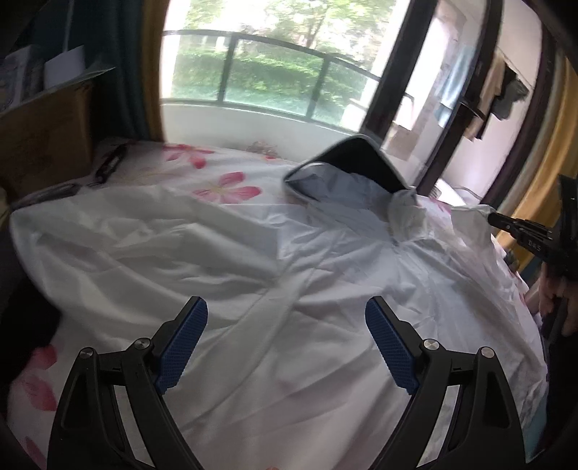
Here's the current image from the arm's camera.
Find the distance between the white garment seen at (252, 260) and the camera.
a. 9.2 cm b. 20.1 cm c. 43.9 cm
b
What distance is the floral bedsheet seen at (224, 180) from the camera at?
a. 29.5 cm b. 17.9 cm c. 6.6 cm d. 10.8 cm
a
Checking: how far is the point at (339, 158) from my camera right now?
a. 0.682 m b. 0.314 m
b
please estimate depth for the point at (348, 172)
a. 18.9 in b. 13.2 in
b
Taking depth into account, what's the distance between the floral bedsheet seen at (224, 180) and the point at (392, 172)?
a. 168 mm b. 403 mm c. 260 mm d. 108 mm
c
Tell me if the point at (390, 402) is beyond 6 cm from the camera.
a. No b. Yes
b
